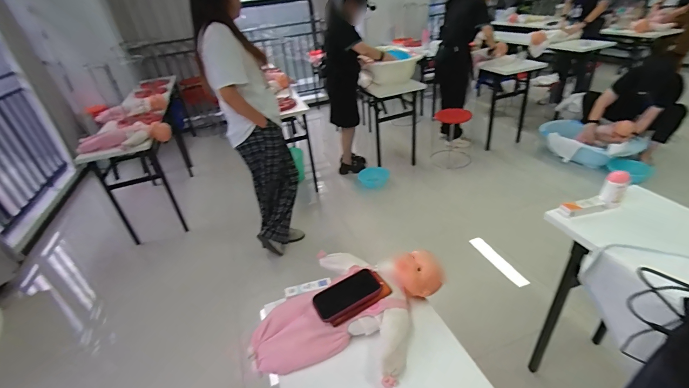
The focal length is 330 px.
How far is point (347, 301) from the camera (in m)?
0.77
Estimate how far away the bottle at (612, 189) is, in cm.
107.2
